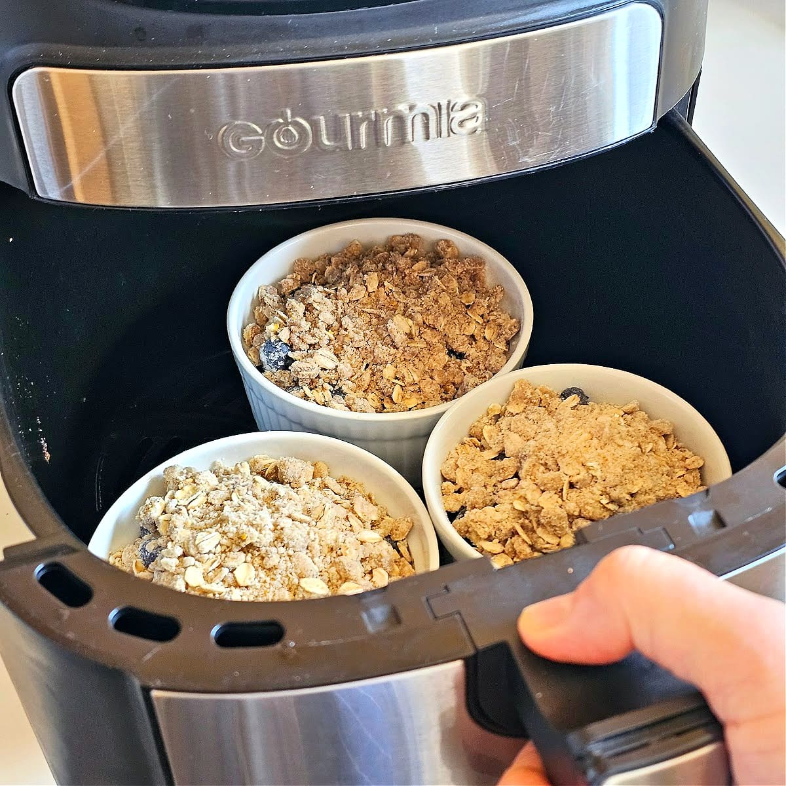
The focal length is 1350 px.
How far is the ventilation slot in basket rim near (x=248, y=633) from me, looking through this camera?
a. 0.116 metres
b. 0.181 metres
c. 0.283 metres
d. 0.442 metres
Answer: c. 0.283 metres
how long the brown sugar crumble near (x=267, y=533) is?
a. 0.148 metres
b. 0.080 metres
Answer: b. 0.080 metres
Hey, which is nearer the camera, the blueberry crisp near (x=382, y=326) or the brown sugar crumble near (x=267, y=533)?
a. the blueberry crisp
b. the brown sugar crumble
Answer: b. the brown sugar crumble
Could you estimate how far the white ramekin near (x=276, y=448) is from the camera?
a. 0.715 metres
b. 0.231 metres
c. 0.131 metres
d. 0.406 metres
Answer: d. 0.406 metres
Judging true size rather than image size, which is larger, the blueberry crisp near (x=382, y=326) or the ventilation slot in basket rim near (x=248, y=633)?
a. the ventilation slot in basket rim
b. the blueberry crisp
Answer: b. the blueberry crisp
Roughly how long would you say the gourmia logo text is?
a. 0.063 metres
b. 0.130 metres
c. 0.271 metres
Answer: a. 0.063 metres
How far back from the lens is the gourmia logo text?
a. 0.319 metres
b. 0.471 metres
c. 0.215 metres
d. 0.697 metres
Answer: a. 0.319 metres
